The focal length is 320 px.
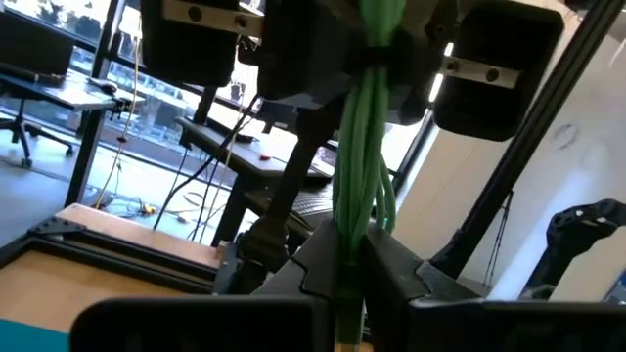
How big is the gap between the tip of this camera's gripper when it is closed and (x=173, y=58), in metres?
0.116

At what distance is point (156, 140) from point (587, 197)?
13.001ft

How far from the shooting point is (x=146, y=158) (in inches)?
115.88

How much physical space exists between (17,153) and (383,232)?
308.4 cm

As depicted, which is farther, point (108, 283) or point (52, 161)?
point (52, 161)

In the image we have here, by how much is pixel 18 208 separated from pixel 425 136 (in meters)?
3.402

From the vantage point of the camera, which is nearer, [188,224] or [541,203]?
[188,224]

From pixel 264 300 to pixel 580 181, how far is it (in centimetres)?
370.2

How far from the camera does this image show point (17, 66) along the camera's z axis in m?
1.503

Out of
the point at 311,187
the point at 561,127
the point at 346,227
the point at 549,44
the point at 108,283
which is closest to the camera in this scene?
the point at 346,227

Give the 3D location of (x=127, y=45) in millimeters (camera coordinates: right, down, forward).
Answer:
(-1665, -1185, 2772)

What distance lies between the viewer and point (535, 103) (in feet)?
1.820

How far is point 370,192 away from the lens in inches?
3.84

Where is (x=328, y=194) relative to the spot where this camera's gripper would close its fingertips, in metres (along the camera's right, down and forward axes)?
(0.039, 0.040, 1.173)

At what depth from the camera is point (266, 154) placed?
1170mm

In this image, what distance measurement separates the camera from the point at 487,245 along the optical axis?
11.181ft

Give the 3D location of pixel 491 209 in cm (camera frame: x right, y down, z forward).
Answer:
(33.1, 5.7, 59.4)

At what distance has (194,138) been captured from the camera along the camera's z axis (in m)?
1.115

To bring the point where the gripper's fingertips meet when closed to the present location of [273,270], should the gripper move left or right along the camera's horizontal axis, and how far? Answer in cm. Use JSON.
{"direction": "left", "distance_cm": 8.7}

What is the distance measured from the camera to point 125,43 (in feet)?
9.083

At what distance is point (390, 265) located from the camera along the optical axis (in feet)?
0.237

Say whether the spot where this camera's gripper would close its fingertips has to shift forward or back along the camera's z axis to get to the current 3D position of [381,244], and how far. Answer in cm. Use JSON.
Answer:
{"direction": "back", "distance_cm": 2.5}

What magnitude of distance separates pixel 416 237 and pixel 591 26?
2.933 m

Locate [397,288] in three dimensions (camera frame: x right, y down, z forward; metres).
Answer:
(0.016, 0.022, 0.063)

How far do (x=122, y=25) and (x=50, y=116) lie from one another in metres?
0.981

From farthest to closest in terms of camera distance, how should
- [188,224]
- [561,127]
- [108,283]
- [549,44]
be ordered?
[561,127] > [188,224] > [108,283] > [549,44]

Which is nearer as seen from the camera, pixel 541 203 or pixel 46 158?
pixel 46 158
